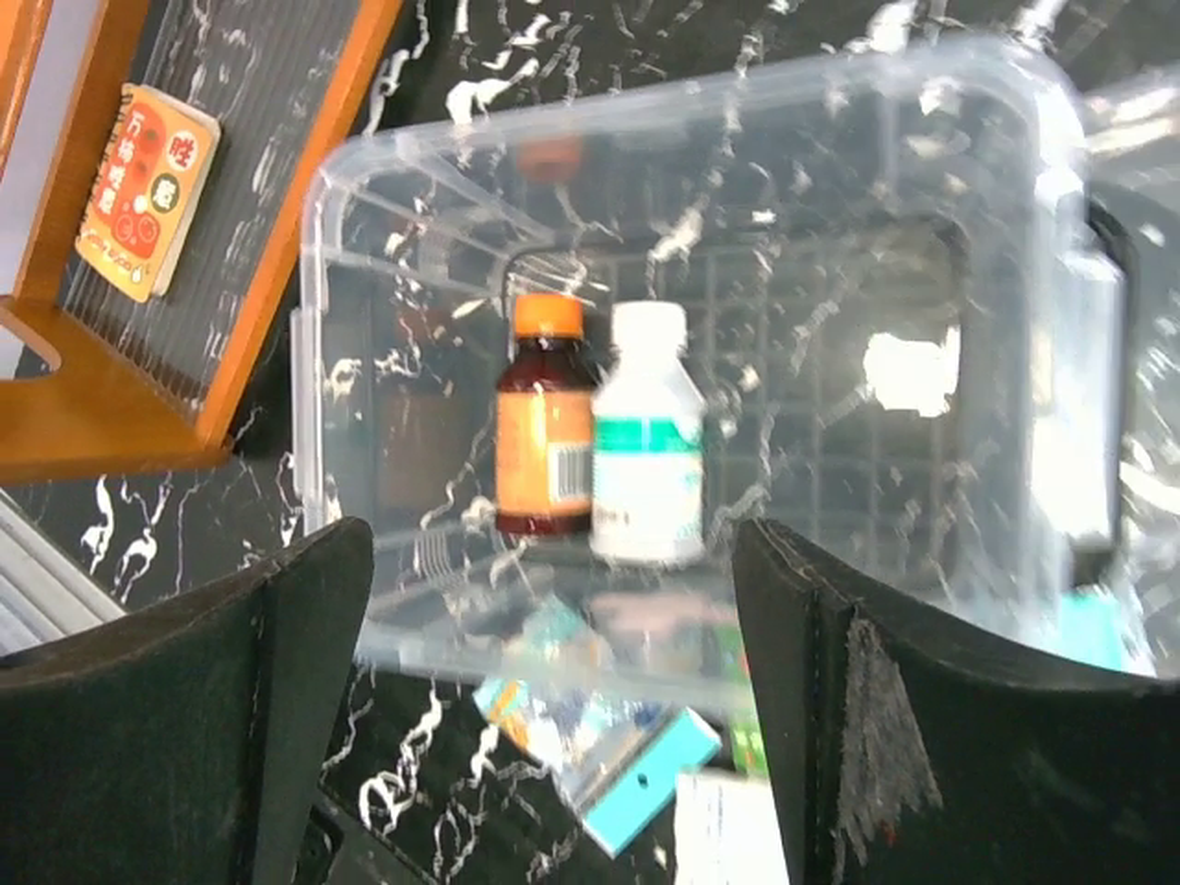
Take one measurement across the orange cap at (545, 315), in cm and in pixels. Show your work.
Actual size ≈ 2.7 cm
Endpoints: (515, 315), (581, 315)
Size in the image = 581 - 515 = 66 px
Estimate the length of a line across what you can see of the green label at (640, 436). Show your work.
Actual size ≈ 4.0 cm
Endpoints: (596, 436), (699, 436)
Size in the image = 699 - 596 = 103 px
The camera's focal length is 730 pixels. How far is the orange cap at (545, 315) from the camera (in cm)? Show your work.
Depth = focal length * actual size / size in the image = 730 * 2.7 / 66 = 29.9 cm
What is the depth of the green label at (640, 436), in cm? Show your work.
Depth = focal length * actual size / size in the image = 730 * 4.0 / 103 = 28.3 cm
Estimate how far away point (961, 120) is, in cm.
18.6
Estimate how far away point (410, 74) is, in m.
0.358
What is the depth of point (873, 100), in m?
0.179
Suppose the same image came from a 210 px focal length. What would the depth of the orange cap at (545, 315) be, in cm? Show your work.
Depth = focal length * actual size / size in the image = 210 * 2.7 / 66 = 8.6 cm
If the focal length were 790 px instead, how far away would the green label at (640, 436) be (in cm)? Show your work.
Depth = focal length * actual size / size in the image = 790 * 4.0 / 103 = 30.7 cm
